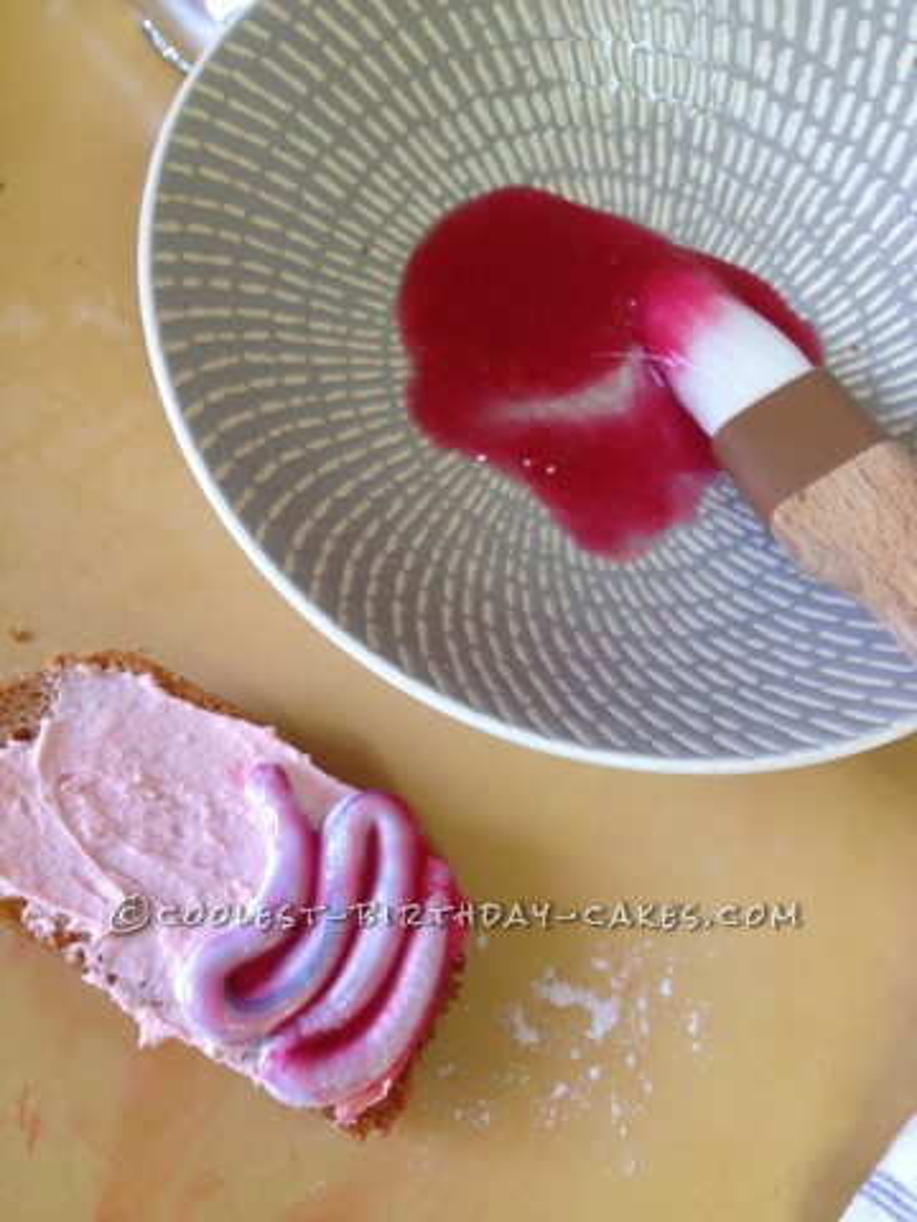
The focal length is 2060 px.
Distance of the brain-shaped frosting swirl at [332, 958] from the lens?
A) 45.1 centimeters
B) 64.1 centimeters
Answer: A) 45.1 centimeters
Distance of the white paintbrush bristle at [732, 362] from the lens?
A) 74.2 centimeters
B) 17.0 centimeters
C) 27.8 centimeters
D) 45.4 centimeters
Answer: D) 45.4 centimeters
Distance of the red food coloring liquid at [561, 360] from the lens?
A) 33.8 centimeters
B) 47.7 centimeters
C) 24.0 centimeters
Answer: B) 47.7 centimeters
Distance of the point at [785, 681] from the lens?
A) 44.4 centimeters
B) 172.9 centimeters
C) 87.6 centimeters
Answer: A) 44.4 centimeters
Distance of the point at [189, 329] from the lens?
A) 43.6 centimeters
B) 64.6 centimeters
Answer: A) 43.6 centimeters
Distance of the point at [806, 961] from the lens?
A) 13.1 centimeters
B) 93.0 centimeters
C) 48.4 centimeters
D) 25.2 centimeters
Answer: C) 48.4 centimeters
